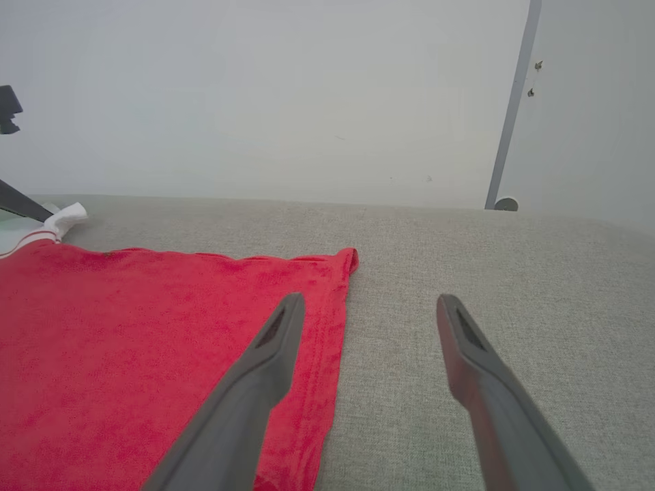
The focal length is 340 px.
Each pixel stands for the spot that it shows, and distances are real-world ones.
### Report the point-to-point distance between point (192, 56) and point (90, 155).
roughly 11.4 in

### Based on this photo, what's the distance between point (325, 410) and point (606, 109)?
I get 23.8 in.

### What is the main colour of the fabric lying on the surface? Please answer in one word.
Red

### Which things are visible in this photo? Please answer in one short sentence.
A piece of fabric, a grey textured surface, pale wall panels, two gripper fingers and part of some dark equipment at the left edge are visible.

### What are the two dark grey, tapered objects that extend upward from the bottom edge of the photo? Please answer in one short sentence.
They are the two fingers of a gripper.

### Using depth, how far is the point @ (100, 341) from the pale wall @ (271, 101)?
I get 16.1 in.

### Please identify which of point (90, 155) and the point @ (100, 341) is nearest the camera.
The point @ (100, 341), I think.

